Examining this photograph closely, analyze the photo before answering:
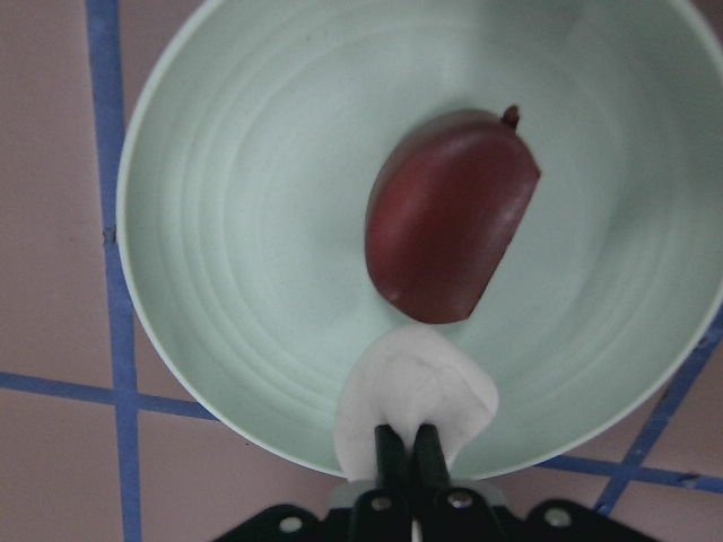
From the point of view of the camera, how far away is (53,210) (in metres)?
0.191

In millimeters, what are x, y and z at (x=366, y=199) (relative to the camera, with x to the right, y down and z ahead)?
(1, -26, 183)

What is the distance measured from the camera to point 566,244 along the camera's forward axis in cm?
18.9

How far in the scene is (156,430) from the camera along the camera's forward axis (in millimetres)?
245

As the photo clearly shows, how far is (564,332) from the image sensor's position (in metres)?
0.206

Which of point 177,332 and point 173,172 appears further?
point 177,332

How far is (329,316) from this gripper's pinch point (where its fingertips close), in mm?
67

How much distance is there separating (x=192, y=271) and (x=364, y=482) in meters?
0.100

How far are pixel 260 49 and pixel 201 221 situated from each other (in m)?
0.062

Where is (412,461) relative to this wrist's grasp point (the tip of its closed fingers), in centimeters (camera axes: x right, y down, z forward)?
(0.1, -0.6, -1.7)

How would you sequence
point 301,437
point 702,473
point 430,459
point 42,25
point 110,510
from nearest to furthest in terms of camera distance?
point 430,459 < point 42,25 < point 301,437 < point 702,473 < point 110,510

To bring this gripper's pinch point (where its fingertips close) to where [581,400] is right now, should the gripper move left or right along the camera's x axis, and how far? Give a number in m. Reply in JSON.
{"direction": "right", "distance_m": 0.073}

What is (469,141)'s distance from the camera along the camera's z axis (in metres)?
0.140

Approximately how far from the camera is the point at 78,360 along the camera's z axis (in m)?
0.225

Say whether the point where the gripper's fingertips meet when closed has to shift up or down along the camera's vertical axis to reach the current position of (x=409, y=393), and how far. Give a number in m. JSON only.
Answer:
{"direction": "up", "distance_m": 0.020}

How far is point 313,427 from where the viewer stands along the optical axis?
217 millimetres

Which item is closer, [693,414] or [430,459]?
[430,459]

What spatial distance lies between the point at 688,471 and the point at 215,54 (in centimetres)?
27.3

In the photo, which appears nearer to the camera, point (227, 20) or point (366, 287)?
point (227, 20)

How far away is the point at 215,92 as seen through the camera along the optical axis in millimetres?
158

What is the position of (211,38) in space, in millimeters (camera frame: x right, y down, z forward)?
(-41, -63, 141)

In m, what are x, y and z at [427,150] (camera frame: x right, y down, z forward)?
(0.017, -0.033, 0.142)

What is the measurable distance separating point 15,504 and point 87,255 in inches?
6.50

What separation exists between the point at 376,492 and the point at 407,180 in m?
0.079

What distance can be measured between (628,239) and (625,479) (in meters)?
0.137

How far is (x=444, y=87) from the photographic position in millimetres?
163

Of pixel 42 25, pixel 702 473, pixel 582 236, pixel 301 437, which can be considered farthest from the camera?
pixel 702 473
